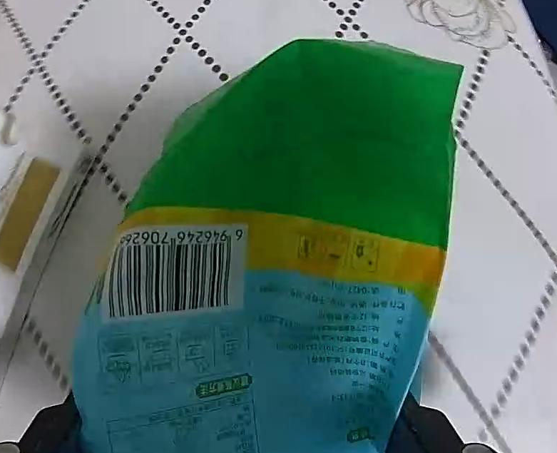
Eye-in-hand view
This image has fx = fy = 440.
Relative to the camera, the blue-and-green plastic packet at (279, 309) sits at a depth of 9.1 centimetres.
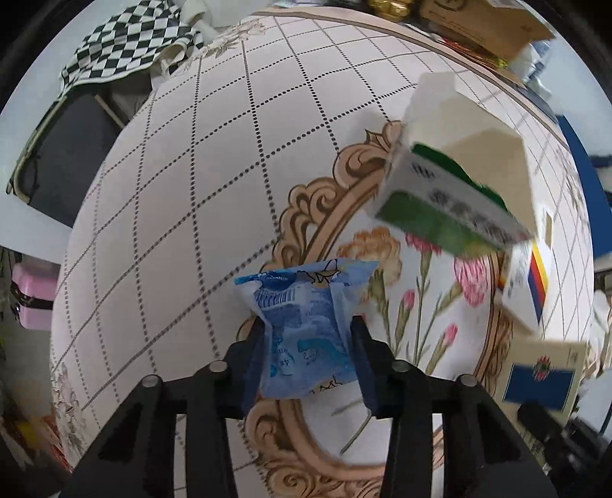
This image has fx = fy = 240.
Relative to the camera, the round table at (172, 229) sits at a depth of 15.7 centimetres.
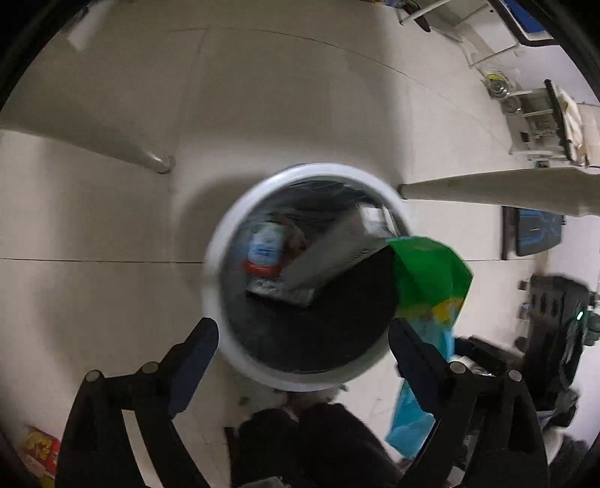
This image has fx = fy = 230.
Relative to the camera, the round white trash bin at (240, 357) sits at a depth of 22.6 centimetres.
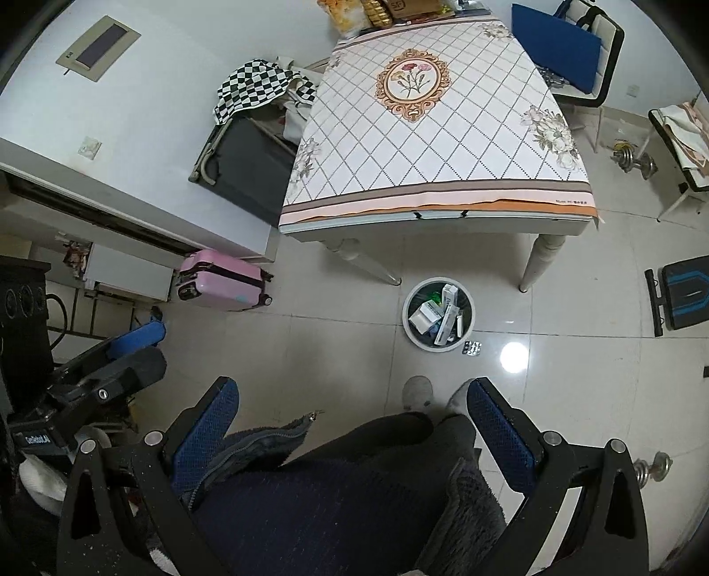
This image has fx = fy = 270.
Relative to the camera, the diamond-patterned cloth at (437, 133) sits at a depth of 47.7 centimetres.
